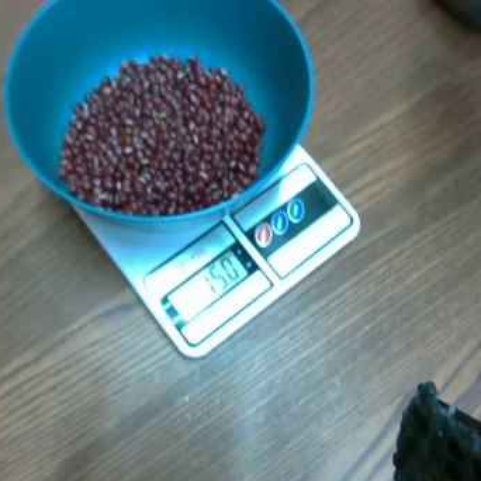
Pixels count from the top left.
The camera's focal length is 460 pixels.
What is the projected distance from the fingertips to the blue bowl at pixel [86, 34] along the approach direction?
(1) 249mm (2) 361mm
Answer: 1
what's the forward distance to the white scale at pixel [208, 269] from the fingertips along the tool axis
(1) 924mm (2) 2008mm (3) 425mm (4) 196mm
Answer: 4
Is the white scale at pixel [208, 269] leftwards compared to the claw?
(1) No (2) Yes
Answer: 1
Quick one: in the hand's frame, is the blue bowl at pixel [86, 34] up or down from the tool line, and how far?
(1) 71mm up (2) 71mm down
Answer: 1
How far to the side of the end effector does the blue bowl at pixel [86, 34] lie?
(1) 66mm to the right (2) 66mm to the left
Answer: 2
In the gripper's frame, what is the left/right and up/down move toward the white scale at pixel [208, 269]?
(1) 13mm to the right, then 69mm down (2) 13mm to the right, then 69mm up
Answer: 1
